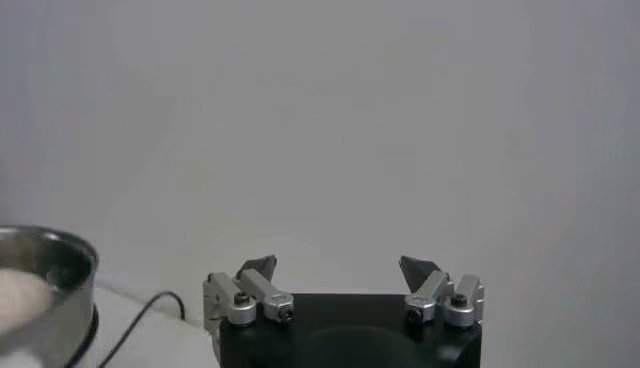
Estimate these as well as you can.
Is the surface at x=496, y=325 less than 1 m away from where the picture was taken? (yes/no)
yes

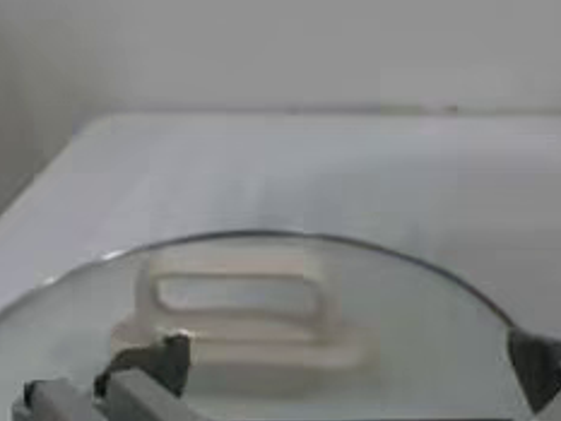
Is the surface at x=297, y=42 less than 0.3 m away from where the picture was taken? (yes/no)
no

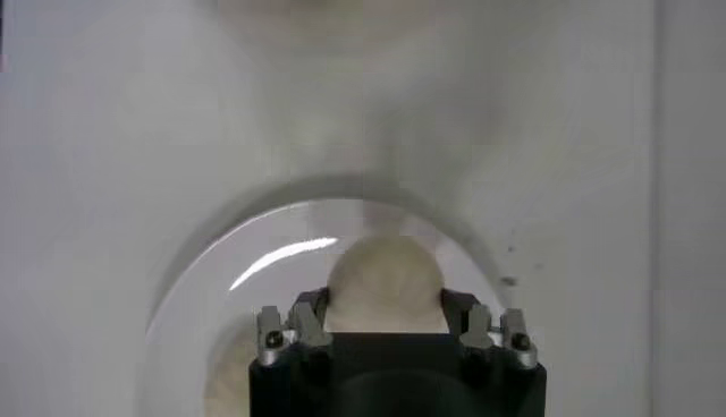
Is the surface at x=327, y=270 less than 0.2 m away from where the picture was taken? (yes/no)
no

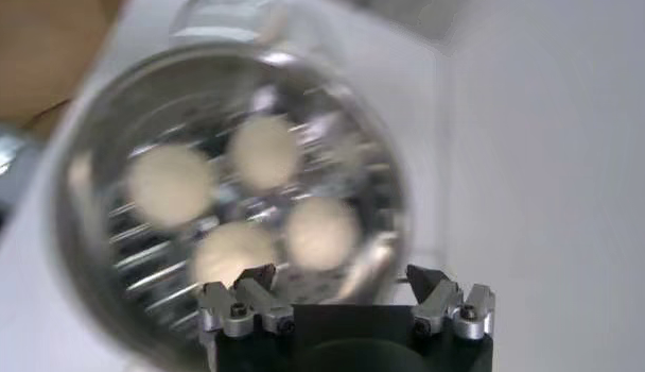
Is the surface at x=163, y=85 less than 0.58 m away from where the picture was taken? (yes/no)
yes

